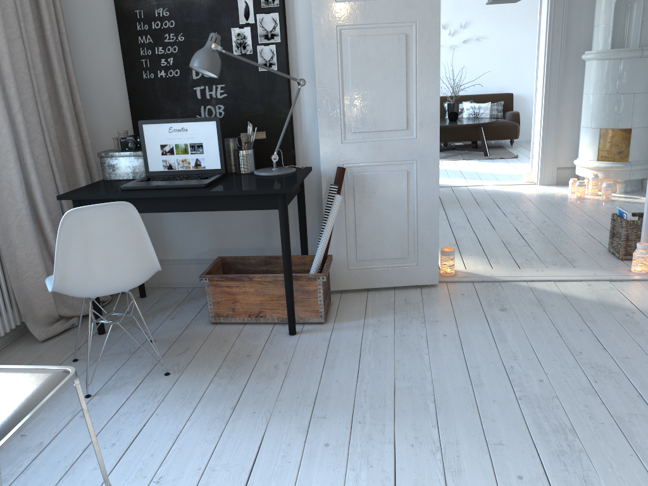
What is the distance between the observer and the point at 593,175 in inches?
213

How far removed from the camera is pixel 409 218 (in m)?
3.24

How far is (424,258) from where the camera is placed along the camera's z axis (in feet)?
10.8

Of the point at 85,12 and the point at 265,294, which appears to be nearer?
the point at 265,294

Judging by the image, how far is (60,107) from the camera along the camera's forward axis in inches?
120

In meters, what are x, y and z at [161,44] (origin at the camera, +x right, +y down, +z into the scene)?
(-0.91, -1.17, 3.14)

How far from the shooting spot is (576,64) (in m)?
5.73

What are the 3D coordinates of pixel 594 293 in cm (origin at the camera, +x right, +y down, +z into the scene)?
(151, 23, 314)

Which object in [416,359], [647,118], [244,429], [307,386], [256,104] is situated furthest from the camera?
[647,118]

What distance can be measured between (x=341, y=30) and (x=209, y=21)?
741 mm

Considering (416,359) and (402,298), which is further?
(402,298)

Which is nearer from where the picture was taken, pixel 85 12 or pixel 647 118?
pixel 85 12

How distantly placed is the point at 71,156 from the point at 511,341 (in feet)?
8.28

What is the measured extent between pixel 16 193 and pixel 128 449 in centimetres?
145

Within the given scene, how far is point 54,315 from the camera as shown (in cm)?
300

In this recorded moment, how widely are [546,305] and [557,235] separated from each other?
1.43 meters

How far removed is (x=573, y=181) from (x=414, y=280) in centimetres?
305

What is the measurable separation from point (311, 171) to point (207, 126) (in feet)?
2.25

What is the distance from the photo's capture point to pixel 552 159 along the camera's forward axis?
5.98 meters

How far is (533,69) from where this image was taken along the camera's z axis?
372 inches

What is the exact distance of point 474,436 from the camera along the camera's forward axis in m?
1.97

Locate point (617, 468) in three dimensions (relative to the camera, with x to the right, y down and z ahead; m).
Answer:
(0.93, 0.68, 1.78)

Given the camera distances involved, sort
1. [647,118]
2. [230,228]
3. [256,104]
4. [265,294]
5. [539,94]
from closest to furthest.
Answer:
1. [265,294]
2. [256,104]
3. [230,228]
4. [647,118]
5. [539,94]
